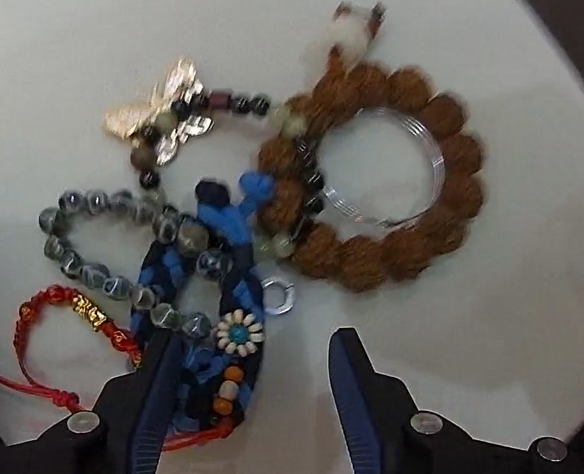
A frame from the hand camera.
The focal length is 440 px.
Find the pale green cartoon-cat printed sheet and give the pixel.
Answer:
This photo doesn't show any pale green cartoon-cat printed sheet.
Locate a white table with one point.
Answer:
[21, 74]
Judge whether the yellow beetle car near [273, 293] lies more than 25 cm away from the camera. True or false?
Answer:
This photo doesn't show any yellow beetle car.
